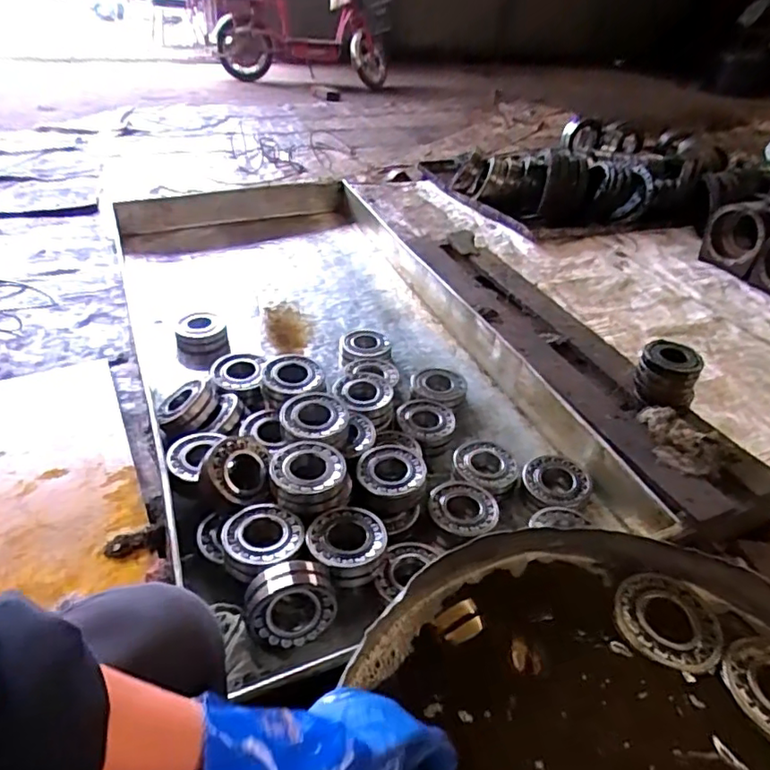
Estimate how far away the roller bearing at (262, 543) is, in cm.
79.2
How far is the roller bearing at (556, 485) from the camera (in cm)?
96.2
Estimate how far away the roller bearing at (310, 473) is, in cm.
84.6
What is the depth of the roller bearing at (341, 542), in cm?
79.1
